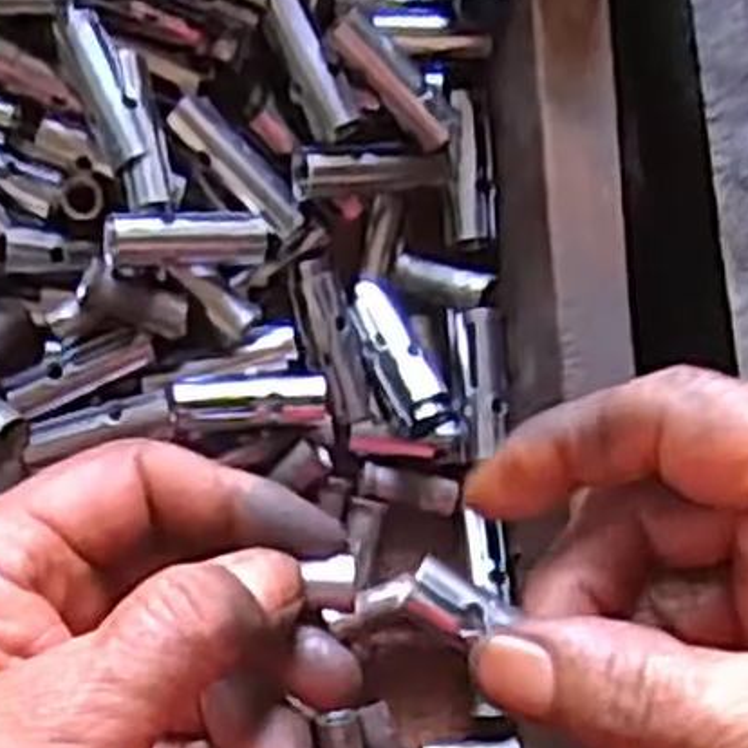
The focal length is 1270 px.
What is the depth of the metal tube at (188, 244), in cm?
29.7
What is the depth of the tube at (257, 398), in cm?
30.8
